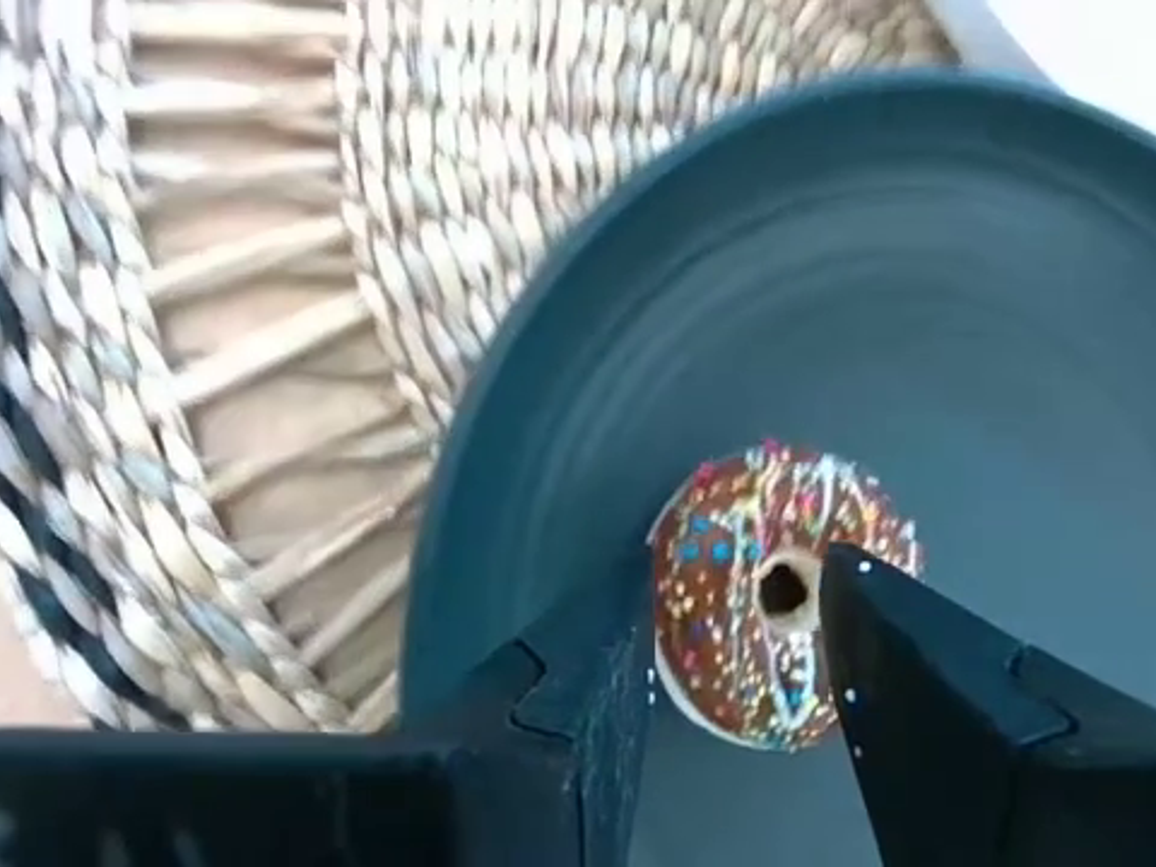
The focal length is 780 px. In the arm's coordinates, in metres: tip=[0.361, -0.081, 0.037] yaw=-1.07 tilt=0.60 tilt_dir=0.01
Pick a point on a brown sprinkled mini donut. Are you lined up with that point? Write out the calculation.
Brown sprinkled mini donut: pixel (776, 593)
Going straight down, the gripper lands at: (689, 578)
Gap right in the image: about 0.018 m
Gap up in the image: about -0.003 m
Image right, in the arm's axes = (cos(yaw), sin(yaw)) = (cos(-1.07), sin(-1.07)) = (0.480, -0.877)
Image up, in the arm's axes = (-sin(yaw), cos(yaw)) = (0.877, 0.480)
Move = gap right * image right + gap up * image up = 0.018 * (0.480, -0.877) + (-0.003) * (0.877, 0.480) = (0.006, -0.017) m
Target = tip + move = (0.361, -0.081) + (0.006, -0.017) = (0.367, -0.098) m
Distance to move = sqrt(0.006^2 + (-0.017)^2) = 0.018 m
Lined up (within 0.02 m)? 0.018 < 0.02, so yes
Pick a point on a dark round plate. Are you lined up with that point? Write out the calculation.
Dark round plate: pixel (1068, 410)
Going straight down, the gripper lands at: (689, 578)
Gap right in the image: about 0.091 m
Gap up in the image: about 0.035 m
Image right, in the arm's axes = (cos(yaw), sin(yaw)) = (cos(-1.07), sin(-1.07)) = (0.480, -0.877)
Image up, in the arm's axes = (-sin(yaw), cos(yaw)) = (0.877, 0.480)
Move = gap right * image right + gap up * image up = 0.091 * (0.480, -0.877) + 0.035 * (0.877, 0.480) = (0.074, -0.063) m
Target = tip + move = (0.361, -0.081) + (0.074, -0.063) = (0.435, -0.144) m
Distance to move = sqrt(0.074^2 + (-0.063)^2) = 0.097 m
Lined up (within 0.02 m)? 0.097 >= 0.02, so no
